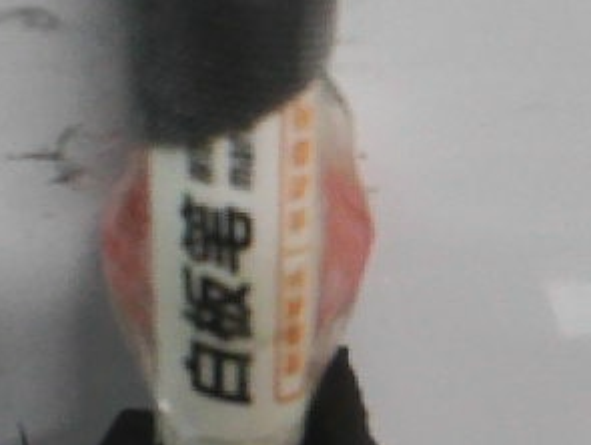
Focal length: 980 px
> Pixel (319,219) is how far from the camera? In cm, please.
Pixel (319,219) lies at roughly 9.2 centimeters from the camera.
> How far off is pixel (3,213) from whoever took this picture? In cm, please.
Seen from the camera, pixel (3,213) lies at a depth of 11.8 centimeters.
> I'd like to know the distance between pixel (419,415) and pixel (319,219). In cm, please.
The segment joining pixel (419,415) and pixel (319,219) has a length of 5.6 centimeters.
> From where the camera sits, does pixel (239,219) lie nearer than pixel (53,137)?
yes
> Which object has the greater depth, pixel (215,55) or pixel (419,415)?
As for pixel (215,55) and pixel (419,415), the farther away is pixel (419,415).
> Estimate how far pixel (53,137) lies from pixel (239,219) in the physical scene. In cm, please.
The distance separating pixel (239,219) and pixel (53,137) is roughly 3.8 centimeters.
